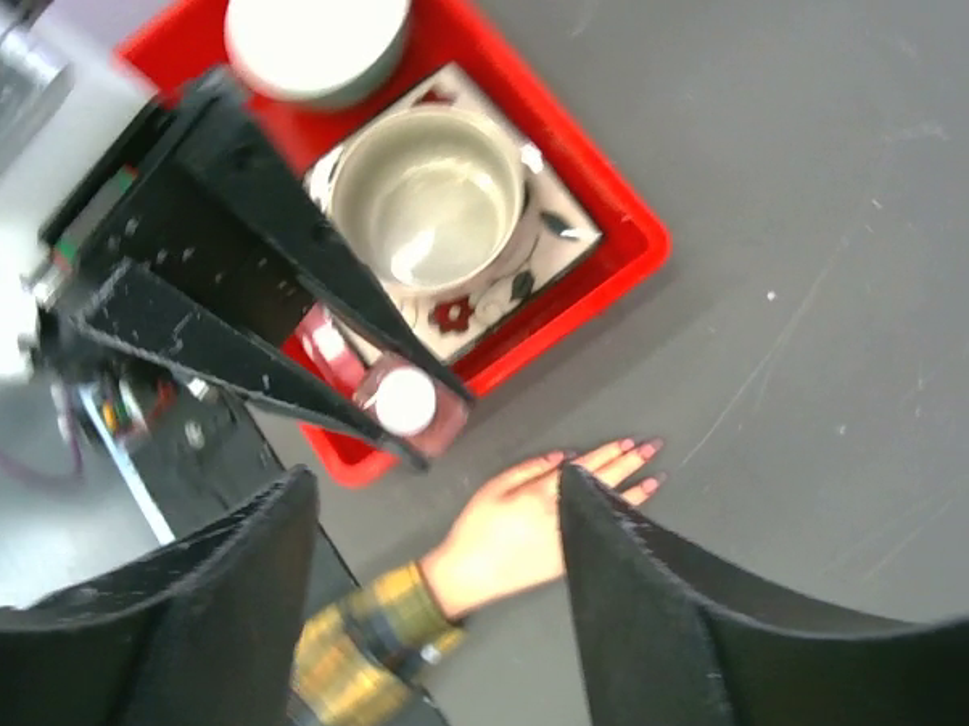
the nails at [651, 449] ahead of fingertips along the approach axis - 19.3 centimeters.
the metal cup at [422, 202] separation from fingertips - 40.6 centimeters.
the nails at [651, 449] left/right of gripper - Right.
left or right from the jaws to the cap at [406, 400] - Left.
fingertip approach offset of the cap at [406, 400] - 4.5 centimeters.
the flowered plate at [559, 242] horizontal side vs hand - Right.
